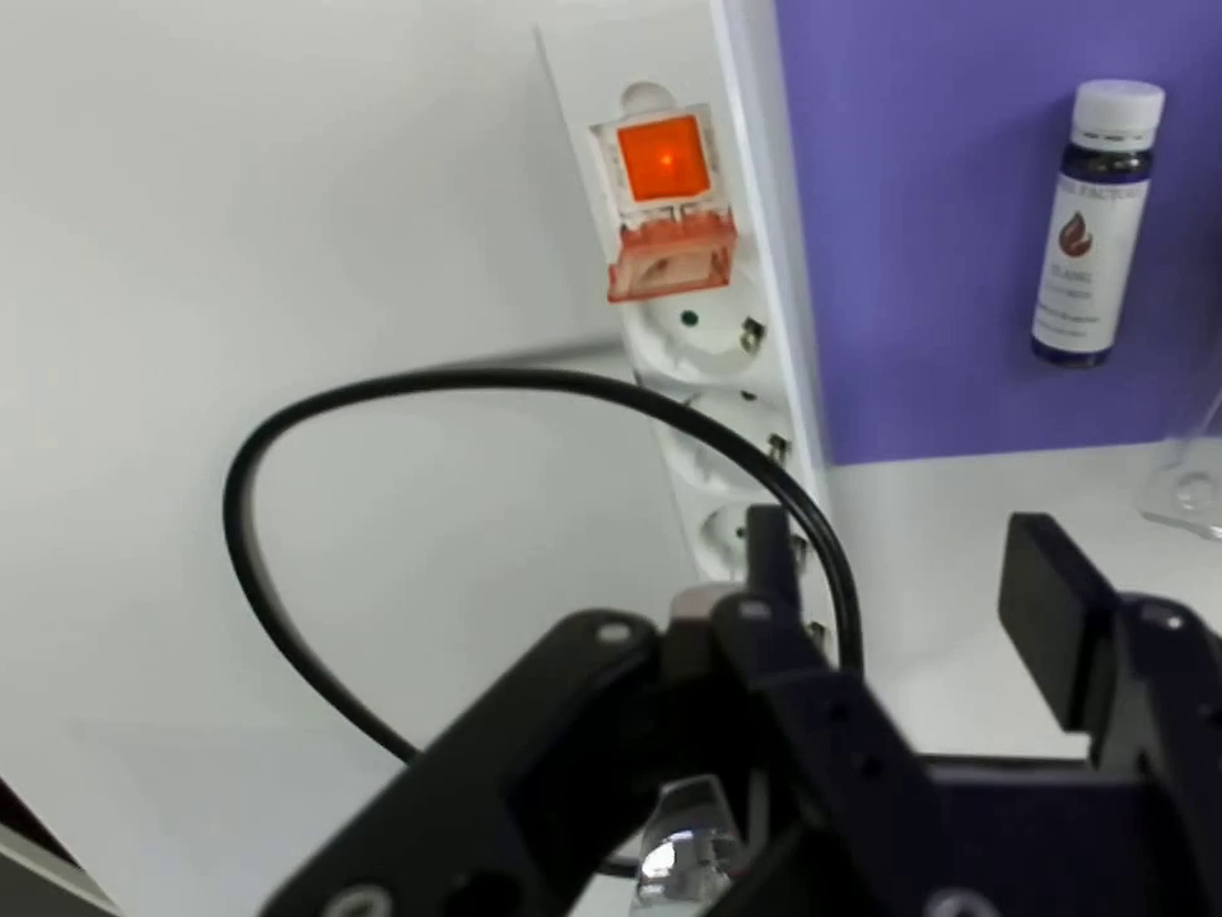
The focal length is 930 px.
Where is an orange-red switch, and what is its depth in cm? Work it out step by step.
Pixel: (663, 157)
Opposite edges: (625, 168), (703, 153)
Size in the image = sqrt((703 - 625)^2 + (168 - 153)^2) = 79 px
Physical size: about 2.2 cm
Distance = focal length * physical size / size in the image = 930 * 2.2 / 79 = 25.9 cm
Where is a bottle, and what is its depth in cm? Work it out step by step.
Pixel: (1105, 167)
Opposite edges: (1071, 366), (1121, 80)
Size in the image = sqrt((1121 - 1071)^2 + (366 - 80)^2) = 290 px
Physical size: about 8.0 cm
Distance = focal length * physical size / size in the image = 930 * 8.0 / 290 = 25.7 cm
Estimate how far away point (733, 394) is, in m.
0.29
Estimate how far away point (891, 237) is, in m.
0.29
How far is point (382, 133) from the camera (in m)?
0.29
